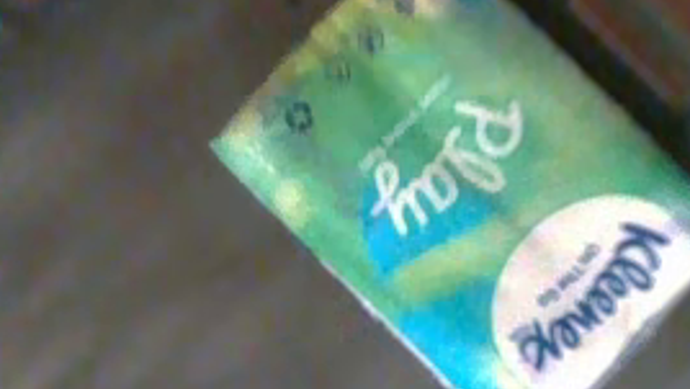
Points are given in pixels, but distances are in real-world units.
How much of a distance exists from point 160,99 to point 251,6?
2.5 cm

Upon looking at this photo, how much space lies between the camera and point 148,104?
0.564 feet

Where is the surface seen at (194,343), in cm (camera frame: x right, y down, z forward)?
(-2.8, 2.9, 17.0)

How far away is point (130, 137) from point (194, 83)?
16mm

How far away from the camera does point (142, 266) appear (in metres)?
0.172

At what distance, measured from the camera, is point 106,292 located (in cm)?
17.3

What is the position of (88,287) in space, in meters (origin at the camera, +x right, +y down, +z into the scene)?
(-0.049, 0.018, 0.173)

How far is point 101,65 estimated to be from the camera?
0.560 ft

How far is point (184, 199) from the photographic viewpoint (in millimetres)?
171

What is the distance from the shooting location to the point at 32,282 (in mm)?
175

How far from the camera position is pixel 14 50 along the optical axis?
0.167m

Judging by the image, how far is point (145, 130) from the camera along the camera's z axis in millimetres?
172

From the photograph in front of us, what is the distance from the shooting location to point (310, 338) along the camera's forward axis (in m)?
0.166

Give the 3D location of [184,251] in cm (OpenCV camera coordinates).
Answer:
(-3.0, 1.1, 17.1)
